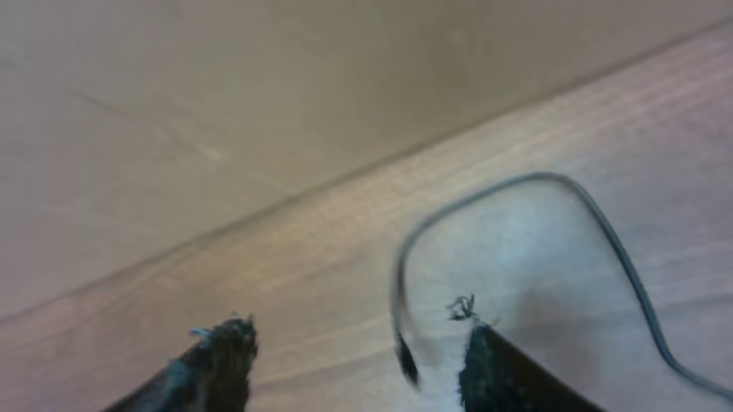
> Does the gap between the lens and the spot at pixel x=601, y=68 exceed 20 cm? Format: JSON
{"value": true}
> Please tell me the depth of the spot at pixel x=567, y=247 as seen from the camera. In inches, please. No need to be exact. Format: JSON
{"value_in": 10}
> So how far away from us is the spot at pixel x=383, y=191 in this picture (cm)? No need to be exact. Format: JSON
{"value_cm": 34}
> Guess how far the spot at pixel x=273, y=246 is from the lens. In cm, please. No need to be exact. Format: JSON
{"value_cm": 38}
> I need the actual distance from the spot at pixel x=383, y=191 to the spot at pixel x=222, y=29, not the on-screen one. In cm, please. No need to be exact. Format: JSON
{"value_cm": 19}
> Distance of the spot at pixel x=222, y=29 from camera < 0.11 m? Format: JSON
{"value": false}
